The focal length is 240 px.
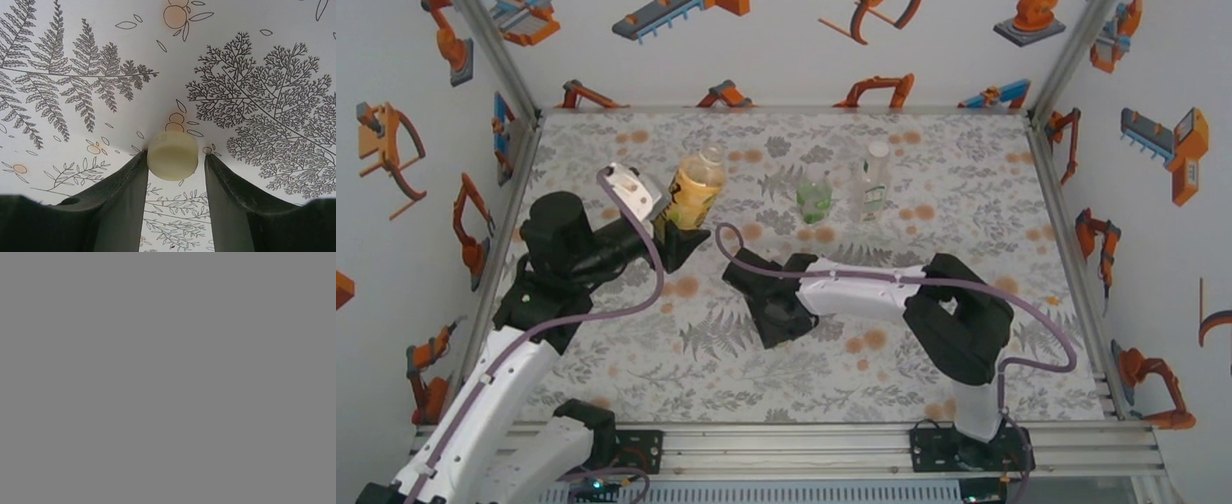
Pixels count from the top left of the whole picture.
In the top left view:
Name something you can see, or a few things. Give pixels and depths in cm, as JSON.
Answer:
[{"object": "pale yellow cap", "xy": [172, 154], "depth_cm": 13.8}]

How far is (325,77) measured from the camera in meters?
0.114

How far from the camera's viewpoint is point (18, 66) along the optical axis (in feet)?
0.404

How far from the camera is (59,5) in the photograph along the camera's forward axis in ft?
0.347

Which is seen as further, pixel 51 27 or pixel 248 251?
pixel 51 27

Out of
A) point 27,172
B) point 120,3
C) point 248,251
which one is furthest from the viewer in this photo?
point 27,172

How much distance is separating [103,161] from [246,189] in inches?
3.86

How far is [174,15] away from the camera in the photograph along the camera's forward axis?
0.104m

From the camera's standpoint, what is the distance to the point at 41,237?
4.0cm

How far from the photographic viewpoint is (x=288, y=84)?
11.8 centimetres

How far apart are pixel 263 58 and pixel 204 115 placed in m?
0.042

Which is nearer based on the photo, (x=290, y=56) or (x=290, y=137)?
(x=290, y=56)

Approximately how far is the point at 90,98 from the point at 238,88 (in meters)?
0.078

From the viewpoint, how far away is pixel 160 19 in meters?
0.106

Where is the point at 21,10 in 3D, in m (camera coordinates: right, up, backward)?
(-0.064, 0.051, -0.108)

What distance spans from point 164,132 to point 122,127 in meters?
0.024

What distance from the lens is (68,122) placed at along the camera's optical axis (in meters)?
0.140

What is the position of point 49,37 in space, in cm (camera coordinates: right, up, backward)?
(-5.5, 4.1, -11.4)
